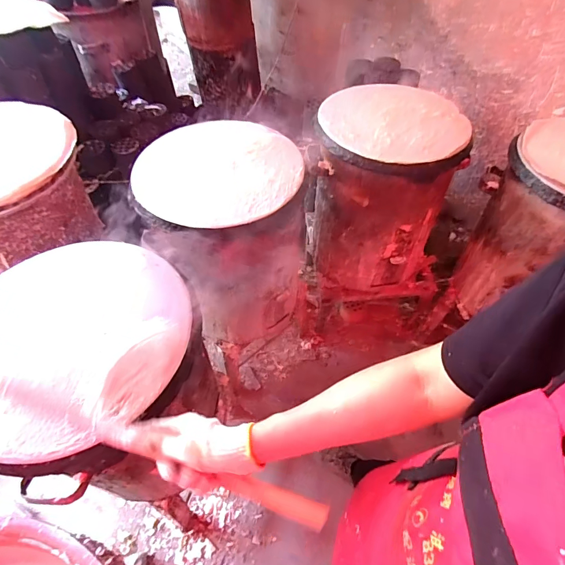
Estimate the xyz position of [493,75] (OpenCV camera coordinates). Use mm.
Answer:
(851, -837, 1527)

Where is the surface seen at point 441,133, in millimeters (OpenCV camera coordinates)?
(393, -368, 933)

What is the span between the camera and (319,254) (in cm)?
127.5

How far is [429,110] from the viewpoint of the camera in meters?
1.01

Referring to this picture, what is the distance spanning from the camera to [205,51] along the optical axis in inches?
78.37

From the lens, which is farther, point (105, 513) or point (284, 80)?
point (284, 80)

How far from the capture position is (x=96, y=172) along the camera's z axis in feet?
4.65

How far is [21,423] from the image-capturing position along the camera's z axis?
514 mm

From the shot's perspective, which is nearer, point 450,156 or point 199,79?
point 450,156

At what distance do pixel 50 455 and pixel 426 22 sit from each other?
1.94m

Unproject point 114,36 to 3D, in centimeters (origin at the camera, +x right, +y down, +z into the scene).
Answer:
(-70.5, -103.5, 158.6)

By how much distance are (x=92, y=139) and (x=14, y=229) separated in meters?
0.70

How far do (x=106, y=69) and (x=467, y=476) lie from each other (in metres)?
1.86

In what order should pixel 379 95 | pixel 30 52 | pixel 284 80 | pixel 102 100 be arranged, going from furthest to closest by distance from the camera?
pixel 284 80
pixel 102 100
pixel 30 52
pixel 379 95

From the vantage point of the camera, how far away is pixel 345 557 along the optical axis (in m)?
0.66

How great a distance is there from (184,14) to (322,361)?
1796mm

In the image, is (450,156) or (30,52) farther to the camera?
(30,52)

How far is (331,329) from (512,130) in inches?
44.44

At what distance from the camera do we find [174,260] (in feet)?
2.84

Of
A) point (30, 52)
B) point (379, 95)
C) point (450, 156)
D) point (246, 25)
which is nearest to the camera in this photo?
point (450, 156)

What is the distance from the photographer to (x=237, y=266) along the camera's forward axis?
913 mm

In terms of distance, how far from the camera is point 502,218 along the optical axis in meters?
1.00

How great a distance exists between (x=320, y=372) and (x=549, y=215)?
0.95 meters
